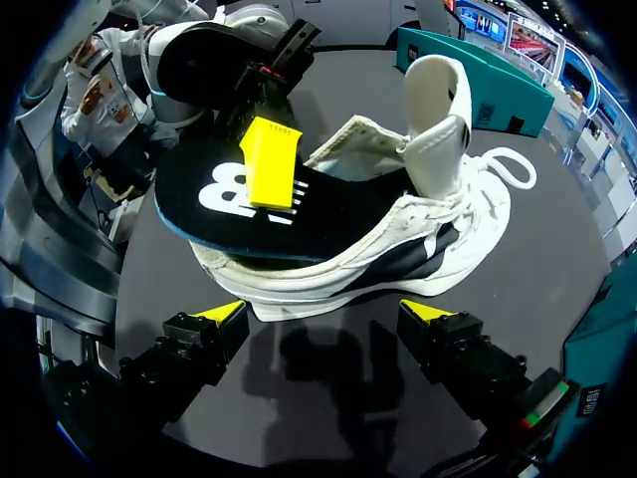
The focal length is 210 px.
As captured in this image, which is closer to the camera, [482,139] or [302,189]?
[302,189]

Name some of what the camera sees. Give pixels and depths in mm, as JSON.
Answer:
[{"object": "shoe", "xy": [398, 240], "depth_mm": 101}, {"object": "insole", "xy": [224, 213], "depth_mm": 78}]

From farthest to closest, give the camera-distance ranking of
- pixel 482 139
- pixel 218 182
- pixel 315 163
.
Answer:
1. pixel 482 139
2. pixel 315 163
3. pixel 218 182

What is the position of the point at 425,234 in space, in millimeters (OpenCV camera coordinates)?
(57, 3, 109)

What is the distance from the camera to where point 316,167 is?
13.6 cm

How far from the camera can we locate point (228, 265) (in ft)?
0.334

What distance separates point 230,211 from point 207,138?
4.1cm

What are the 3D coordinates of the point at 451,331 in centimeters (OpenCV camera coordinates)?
(4.9, 3.9, 6.3)

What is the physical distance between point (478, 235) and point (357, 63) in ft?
2.064

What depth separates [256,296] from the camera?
0.385 ft

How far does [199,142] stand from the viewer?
81mm

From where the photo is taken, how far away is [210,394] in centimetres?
13.6

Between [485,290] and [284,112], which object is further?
[485,290]

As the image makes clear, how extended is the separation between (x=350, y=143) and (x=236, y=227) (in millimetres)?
86

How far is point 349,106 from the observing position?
0.342m

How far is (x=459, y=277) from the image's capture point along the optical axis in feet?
0.509

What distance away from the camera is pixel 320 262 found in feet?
0.349
